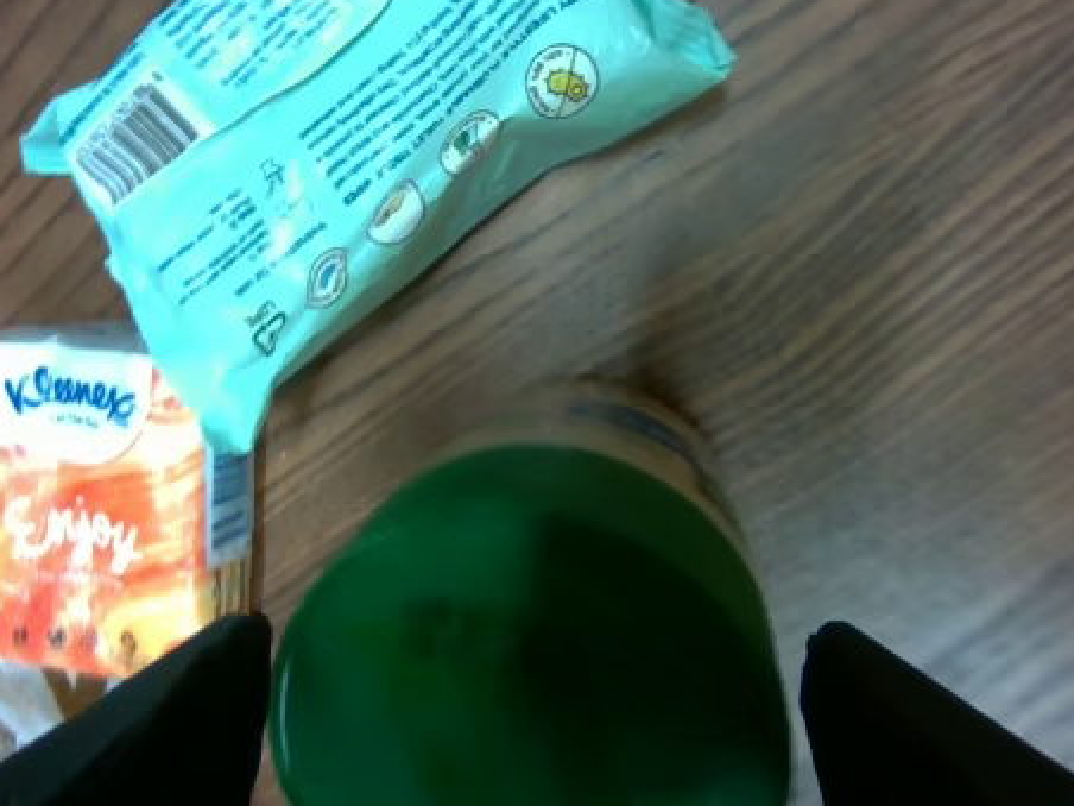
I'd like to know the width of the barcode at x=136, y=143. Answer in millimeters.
roughly 14 mm
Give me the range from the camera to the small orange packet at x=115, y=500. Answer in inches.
roughly 6.4 in
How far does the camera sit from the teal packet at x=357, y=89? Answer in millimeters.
roughly 142 mm
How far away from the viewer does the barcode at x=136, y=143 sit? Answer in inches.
roughly 5.9 in
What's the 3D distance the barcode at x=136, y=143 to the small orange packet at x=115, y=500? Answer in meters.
roughly 0.074 m
